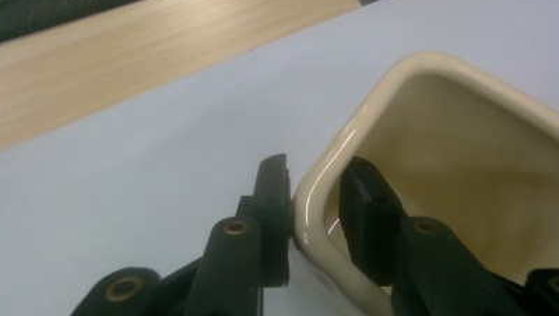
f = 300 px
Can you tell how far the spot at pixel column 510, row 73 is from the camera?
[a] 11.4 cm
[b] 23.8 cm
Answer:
[b]
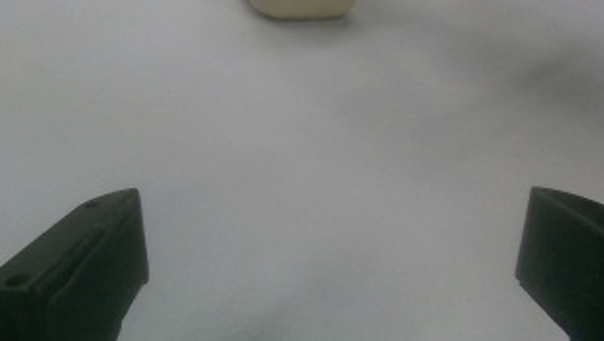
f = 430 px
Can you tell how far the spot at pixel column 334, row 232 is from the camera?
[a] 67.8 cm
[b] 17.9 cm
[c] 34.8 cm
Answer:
[b]
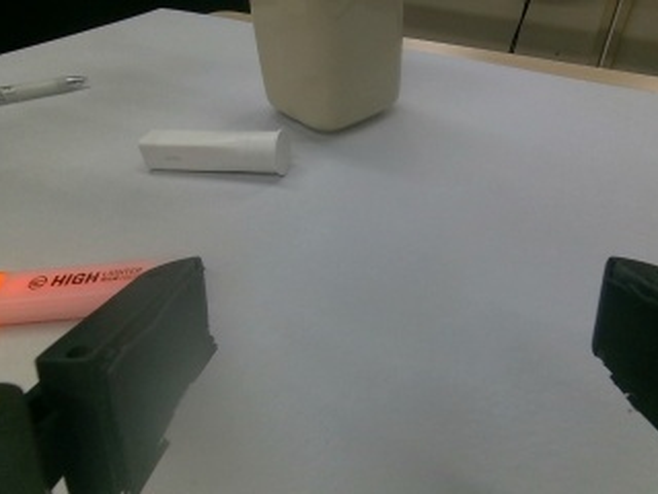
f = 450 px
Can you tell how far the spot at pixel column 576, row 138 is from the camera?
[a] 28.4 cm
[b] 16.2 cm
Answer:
[a]
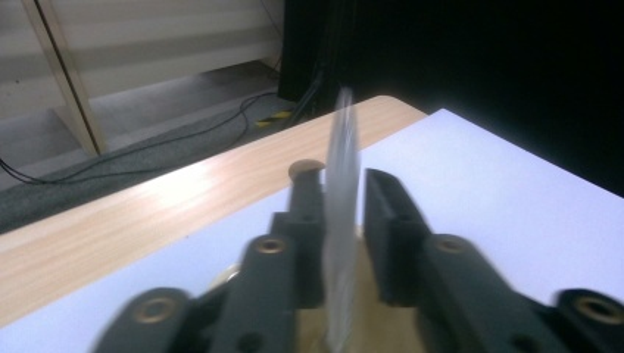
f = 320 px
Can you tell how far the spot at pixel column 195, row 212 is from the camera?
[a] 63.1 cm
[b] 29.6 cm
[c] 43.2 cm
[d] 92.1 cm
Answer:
[b]
